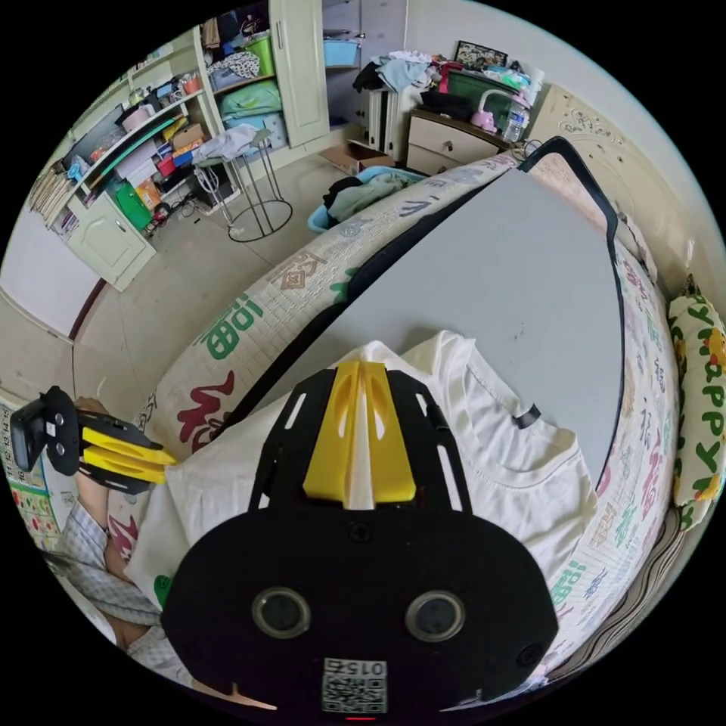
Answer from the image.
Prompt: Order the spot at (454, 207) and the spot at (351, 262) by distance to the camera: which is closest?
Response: The spot at (351, 262)

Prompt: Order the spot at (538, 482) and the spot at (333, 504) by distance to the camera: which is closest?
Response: The spot at (333, 504)

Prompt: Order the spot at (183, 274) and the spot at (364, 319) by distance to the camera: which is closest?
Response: The spot at (364, 319)

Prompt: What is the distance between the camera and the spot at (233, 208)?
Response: Roughly 1.034 m

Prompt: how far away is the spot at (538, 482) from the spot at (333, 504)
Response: Roughly 0.272 m

